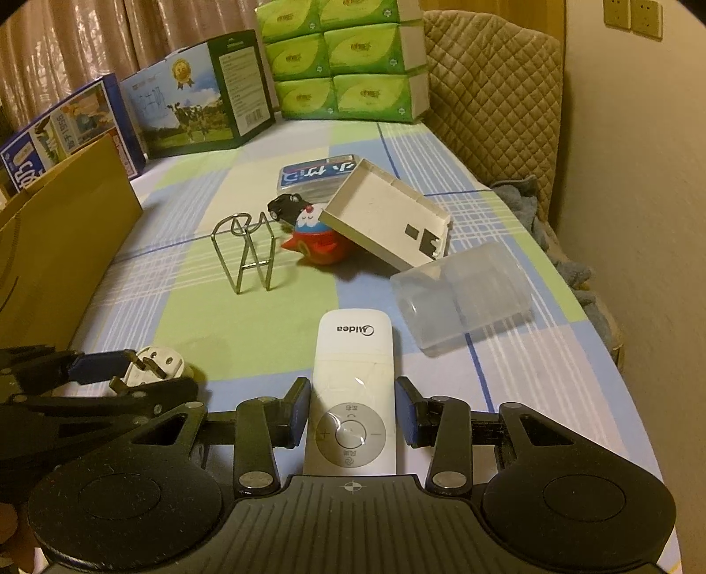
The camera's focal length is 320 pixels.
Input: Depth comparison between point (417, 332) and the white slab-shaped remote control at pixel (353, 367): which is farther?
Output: Comparing the white slab-shaped remote control at pixel (353, 367) and point (417, 332), the more distant object is point (417, 332).
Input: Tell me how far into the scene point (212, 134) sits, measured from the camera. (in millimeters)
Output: The depth at point (212, 134) is 475 millimeters.
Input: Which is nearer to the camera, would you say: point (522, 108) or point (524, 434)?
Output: Point (522, 108) and point (524, 434) differ in depth, and the closer of them is point (524, 434).
